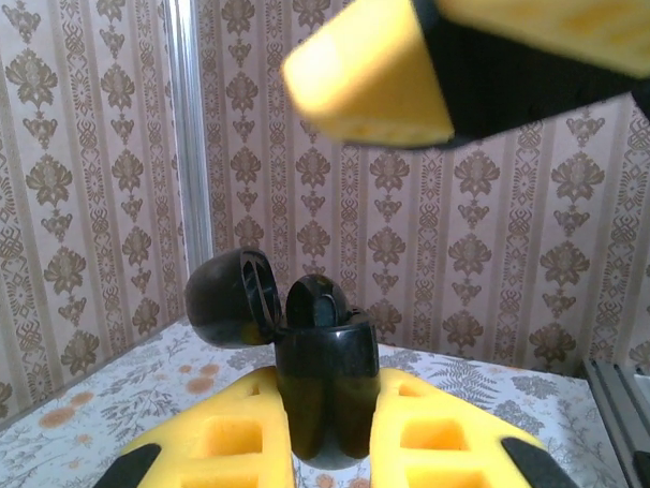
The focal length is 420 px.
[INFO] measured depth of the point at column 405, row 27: 12 centimetres
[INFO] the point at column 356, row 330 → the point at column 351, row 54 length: 8 centimetres
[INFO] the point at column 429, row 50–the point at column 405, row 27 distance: 1 centimetre
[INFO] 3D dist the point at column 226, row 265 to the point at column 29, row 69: 64 centimetres
